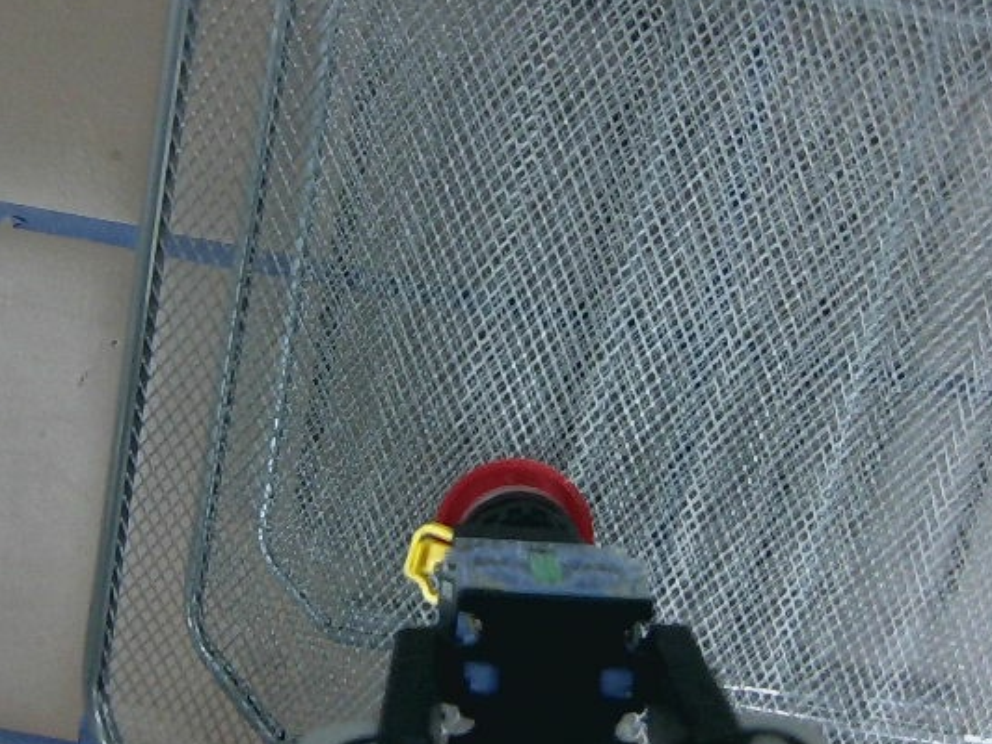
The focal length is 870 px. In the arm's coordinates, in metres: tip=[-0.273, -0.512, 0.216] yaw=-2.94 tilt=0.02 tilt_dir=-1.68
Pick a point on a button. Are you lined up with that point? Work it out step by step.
Button: at (516, 501)
Where the gripper would land: (541, 677)
Gap right in the image: about -0.003 m
Gap up in the image: about 0.024 m
Image right, in the arm's axes = (cos(yaw), sin(yaw)) = (cos(-2.94), sin(-2.94)) = (-0.980, -0.200)
Image up, in the arm's axes = (-sin(yaw), cos(yaw)) = (0.200, -0.980)
Move = gap right * image right + gap up * image up = -0.003 * (-0.980, -0.200) + 0.024 * (0.200, -0.980) = (0.008, -0.023) m
Goal = tip + move = (-0.273, -0.512) + (0.008, -0.023) = (-0.265, -0.535) m
Length of the move = sqrt(0.008^2 + (-0.023)^2) = 0.024 m
Lined up (within 0.02 m)? 0.024 >= 0.02, so no
